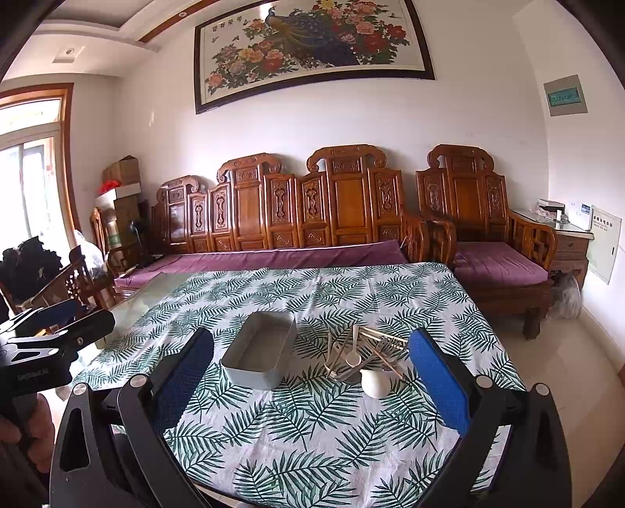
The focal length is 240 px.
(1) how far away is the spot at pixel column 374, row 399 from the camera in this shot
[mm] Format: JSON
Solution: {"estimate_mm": 374}
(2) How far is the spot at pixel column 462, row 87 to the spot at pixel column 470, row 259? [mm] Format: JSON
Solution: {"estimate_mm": 1240}
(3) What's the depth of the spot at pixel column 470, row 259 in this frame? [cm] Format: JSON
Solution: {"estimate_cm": 102.4}
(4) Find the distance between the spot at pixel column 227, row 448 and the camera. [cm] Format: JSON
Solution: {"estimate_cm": 29.5}
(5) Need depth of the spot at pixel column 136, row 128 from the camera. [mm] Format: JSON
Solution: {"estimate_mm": 1648}
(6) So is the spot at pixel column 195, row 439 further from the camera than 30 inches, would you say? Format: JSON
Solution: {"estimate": false}
